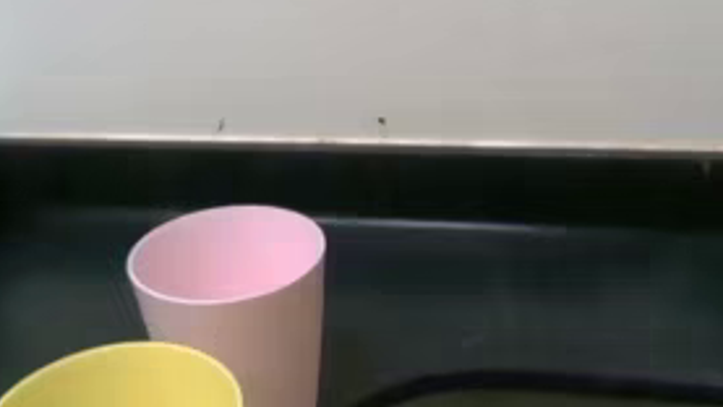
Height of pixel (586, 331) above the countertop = 0.000 meters.
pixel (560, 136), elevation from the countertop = 0.048 meters.
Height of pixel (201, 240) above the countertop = 0.076 meters.
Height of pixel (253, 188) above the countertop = 0.019 meters.
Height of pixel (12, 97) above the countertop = 0.070 meters.
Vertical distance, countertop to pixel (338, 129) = 0.051 meters.
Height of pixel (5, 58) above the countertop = 0.095 meters.
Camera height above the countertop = 0.246 meters.
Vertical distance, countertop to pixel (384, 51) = 0.097 meters.
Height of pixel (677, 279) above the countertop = 0.000 meters.
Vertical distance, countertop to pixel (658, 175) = 0.033 meters.
